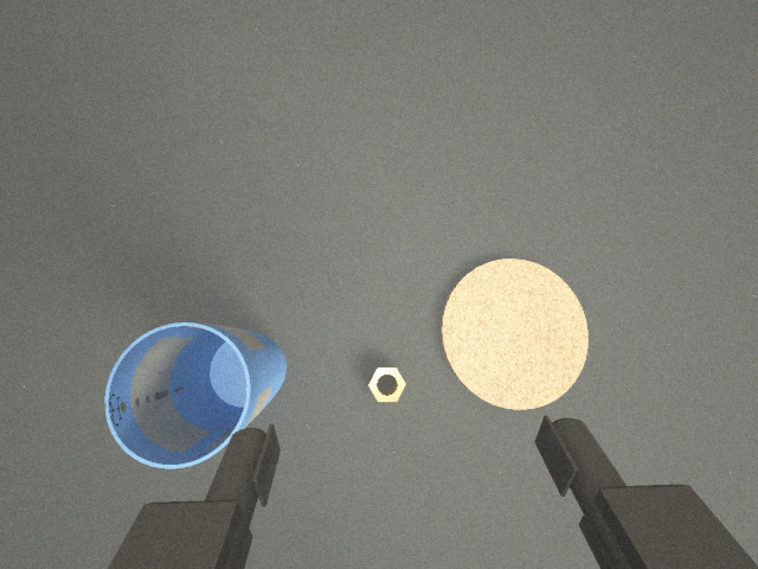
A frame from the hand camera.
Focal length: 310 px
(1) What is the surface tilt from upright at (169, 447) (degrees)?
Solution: 1
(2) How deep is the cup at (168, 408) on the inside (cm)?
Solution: 7.0
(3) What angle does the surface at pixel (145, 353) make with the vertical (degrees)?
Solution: 1
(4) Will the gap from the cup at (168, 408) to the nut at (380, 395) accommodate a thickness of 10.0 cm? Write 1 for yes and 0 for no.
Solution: 0
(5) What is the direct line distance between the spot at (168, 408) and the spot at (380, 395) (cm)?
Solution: 10.6
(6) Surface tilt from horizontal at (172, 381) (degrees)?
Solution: 87
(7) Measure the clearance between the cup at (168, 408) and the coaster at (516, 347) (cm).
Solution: 9.8
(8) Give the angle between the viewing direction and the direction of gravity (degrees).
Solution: 9
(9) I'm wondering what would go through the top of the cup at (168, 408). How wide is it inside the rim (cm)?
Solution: 5.0
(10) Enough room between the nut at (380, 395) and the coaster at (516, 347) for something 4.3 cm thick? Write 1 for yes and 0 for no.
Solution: 0
